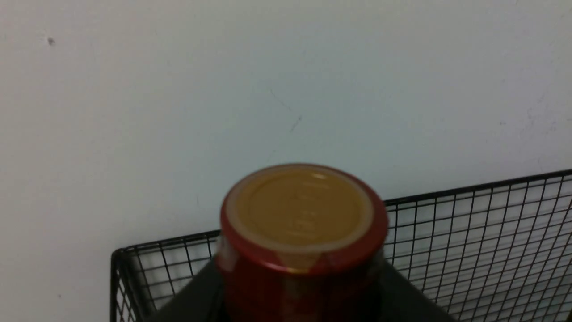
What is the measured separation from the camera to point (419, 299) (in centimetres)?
8.2

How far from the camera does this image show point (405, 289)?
0.09 meters

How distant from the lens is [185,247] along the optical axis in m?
0.23

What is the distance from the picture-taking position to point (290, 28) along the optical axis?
0.18m

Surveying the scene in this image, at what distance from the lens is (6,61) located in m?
0.17

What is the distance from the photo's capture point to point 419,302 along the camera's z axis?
0.08 meters
